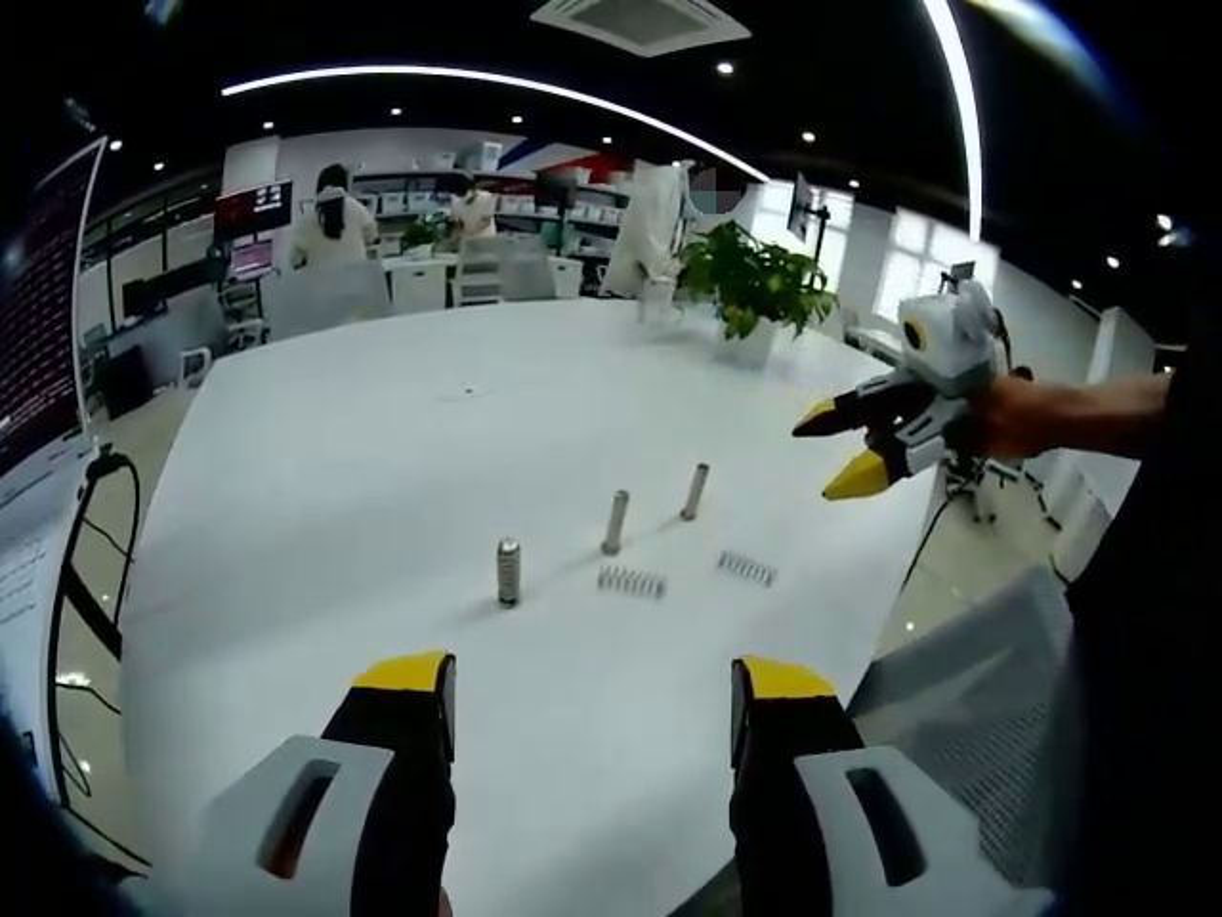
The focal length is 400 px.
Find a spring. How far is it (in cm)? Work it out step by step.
Location: (638, 583)
Edge pixels: (598, 575), (665, 589)
Size in the image = √((665 − 598)² + (589 − 575)²) = 68 px
Physical size ≈ 5.4 cm
Depth = focal length × physical size / size in the image = 400 × 5.4 / 68 = 31.8 cm
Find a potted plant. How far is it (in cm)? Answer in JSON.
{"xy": [760, 285], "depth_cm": 75.3}
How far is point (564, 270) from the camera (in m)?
3.10
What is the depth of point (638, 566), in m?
0.32
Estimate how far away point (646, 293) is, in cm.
102.2
